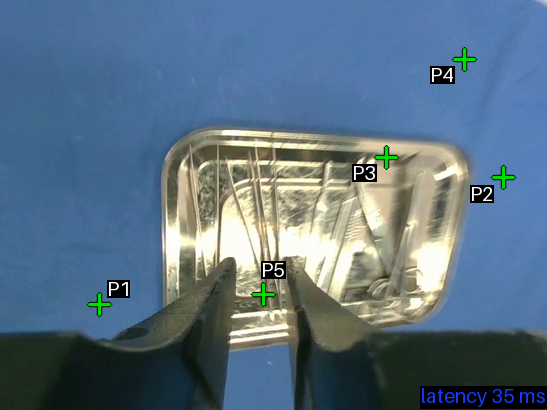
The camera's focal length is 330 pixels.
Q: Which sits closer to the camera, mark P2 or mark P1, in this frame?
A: Mark P1
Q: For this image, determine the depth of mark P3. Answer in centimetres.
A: Approx. 25.6 cm
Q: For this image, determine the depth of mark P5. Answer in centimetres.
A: Approx. 25.7 cm
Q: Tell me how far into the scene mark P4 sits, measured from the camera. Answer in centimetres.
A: Approx. 25.4 cm
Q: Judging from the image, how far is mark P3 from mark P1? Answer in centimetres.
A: Approx. 23.1 cm
